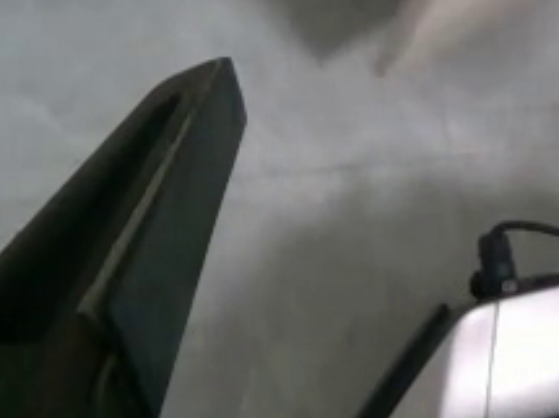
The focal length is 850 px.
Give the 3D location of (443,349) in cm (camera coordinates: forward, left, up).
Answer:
(58.1, -11.1, -9.7)

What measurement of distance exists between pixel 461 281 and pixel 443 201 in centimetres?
8.1

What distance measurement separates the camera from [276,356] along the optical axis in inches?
31.61

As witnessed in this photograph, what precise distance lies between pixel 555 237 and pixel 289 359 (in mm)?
282

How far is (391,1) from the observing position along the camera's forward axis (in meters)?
0.850

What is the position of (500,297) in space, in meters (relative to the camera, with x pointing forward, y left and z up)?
(0.592, -0.155, -0.065)

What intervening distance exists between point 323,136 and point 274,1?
14.1 cm

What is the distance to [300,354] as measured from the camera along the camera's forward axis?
0.805 m

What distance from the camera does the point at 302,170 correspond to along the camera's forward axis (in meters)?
0.823

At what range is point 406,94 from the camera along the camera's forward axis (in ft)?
2.749

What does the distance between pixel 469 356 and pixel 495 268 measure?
0.246 ft

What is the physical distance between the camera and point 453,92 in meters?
0.842

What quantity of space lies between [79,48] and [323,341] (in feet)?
1.133

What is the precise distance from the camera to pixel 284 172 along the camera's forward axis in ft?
2.695

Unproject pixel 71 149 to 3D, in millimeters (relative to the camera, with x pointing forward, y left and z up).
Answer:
(810, 177, 54)

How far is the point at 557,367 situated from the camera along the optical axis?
1.899 ft

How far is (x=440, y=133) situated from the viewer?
83.6cm

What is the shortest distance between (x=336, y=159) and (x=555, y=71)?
25.0 cm
